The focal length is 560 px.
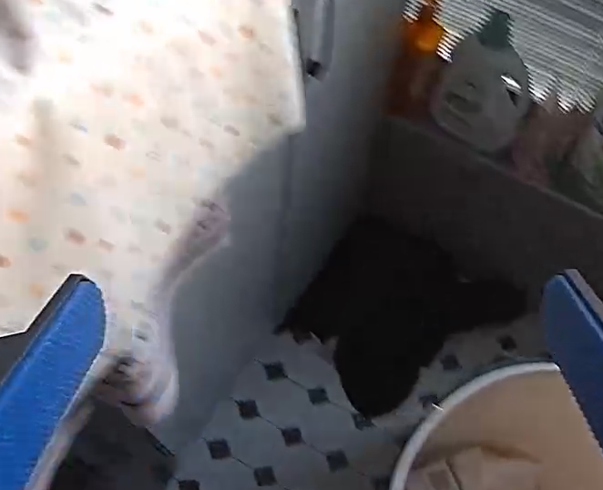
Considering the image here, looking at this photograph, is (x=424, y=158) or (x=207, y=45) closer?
(x=207, y=45)

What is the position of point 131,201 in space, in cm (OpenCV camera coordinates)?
(-10.0, -2.3, 32.2)

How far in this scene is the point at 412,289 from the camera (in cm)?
120.6

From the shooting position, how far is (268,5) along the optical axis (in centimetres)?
35.9

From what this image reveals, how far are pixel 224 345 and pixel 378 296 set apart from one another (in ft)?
1.499

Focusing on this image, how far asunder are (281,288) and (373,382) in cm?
31.9

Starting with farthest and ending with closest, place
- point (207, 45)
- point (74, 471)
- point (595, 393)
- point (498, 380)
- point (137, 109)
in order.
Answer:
1. point (74, 471)
2. point (498, 380)
3. point (207, 45)
4. point (137, 109)
5. point (595, 393)

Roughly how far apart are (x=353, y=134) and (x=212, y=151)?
1.652 feet

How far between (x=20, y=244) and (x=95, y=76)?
94 millimetres

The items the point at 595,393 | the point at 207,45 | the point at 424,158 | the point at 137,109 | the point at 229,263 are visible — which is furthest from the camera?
the point at 424,158

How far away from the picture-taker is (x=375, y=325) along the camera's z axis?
1171 millimetres

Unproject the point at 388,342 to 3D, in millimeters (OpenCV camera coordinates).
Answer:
(178, 208, 1154)

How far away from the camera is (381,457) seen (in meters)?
1.048

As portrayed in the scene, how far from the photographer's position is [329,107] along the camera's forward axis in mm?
679

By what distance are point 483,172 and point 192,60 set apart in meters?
0.762

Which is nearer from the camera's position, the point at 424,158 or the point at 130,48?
the point at 130,48

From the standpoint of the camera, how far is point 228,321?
77.8 centimetres

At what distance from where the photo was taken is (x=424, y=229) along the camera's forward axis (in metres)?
1.190

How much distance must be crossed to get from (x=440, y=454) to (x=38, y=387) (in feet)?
1.872

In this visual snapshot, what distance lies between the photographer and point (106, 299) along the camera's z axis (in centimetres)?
33.3

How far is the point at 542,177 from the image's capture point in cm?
92.5

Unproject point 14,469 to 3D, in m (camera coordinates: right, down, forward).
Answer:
(-0.044, 0.038, 0.075)
